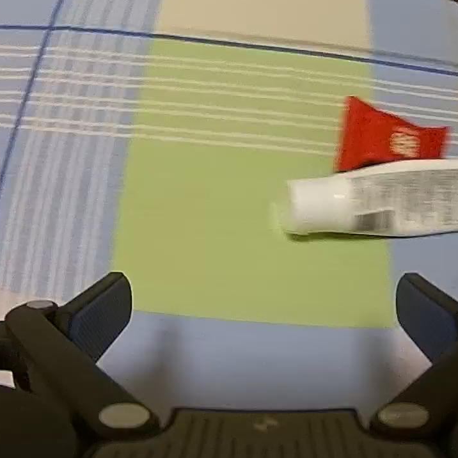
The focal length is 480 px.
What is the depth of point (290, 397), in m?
0.22
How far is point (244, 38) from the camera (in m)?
0.31
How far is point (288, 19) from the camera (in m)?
0.32
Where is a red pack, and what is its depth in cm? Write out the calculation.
Pixel: (374, 137)
Edge pixels: (341, 133), (444, 149)
Span in the image = sqrt((444 - 341)^2 + (149 - 133)^2) = 104 px
True span: about 6.2 cm
Depth = focal length * true span / span in the image = 480 * 6.2 / 104 = 28.6 cm
